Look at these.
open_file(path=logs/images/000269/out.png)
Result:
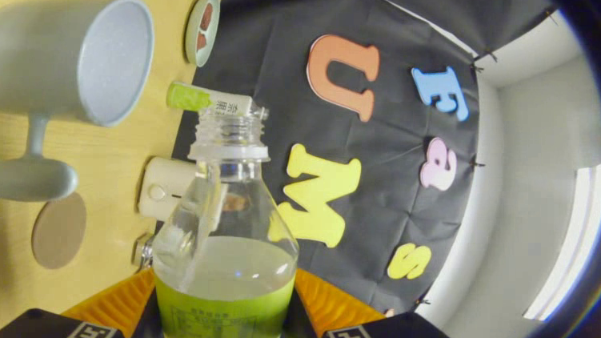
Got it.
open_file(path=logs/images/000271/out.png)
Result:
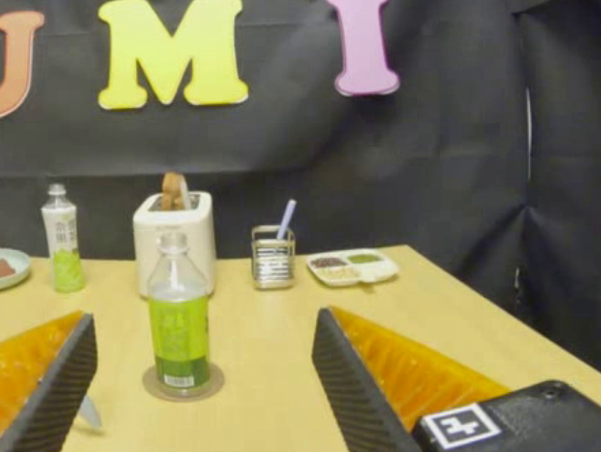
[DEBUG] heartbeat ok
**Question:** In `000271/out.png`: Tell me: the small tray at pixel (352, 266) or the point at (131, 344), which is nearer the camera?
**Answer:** The point at (131, 344) is nearer the lens.

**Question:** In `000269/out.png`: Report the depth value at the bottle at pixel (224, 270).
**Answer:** It's 8.4 centimeters away.

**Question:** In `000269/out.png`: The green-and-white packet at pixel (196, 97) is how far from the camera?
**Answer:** Approximately 43.8 centimeters.

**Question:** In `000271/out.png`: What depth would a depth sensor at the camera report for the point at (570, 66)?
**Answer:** Approximately 83.9 centimeters.

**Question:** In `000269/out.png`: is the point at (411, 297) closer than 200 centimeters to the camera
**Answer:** yes

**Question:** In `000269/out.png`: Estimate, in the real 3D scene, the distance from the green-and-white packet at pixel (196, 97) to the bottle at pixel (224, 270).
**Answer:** I get 43.7 centimeters.

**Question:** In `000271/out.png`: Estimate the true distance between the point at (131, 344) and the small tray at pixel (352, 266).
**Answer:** It's about 43.6 centimeters.

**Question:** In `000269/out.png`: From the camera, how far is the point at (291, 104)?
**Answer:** Close to 78.1 centimeters.

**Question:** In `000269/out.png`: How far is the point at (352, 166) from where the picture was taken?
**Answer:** Somewhere near 88.9 centimeters.

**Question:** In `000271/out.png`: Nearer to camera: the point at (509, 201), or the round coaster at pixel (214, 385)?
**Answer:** The round coaster at pixel (214, 385) is closer to the camera.

